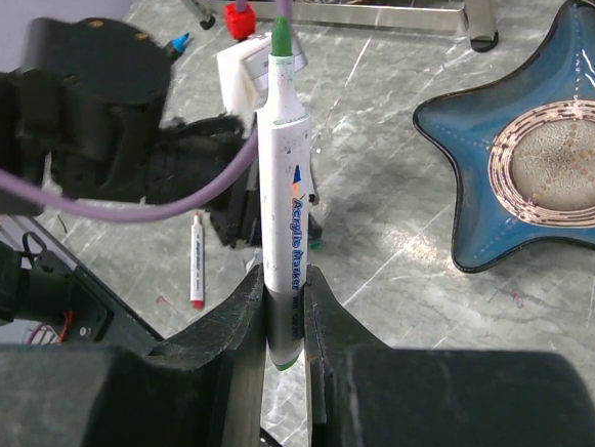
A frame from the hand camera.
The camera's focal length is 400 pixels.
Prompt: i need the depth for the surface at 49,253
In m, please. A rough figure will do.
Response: 0.58 m

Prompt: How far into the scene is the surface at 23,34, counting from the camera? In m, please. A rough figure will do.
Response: 0.64 m

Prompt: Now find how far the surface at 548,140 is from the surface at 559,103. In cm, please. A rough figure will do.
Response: 3 cm

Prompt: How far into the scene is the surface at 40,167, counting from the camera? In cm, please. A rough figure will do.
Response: 23 cm

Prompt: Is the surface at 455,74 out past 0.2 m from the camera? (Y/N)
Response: Y

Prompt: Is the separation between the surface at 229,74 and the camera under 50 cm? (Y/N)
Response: Y

